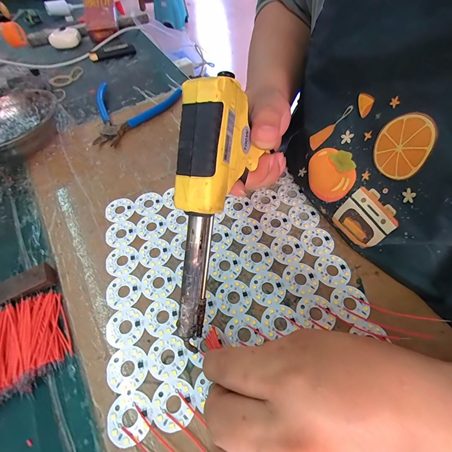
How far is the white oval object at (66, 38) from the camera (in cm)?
47.1
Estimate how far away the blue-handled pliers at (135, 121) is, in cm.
36.4
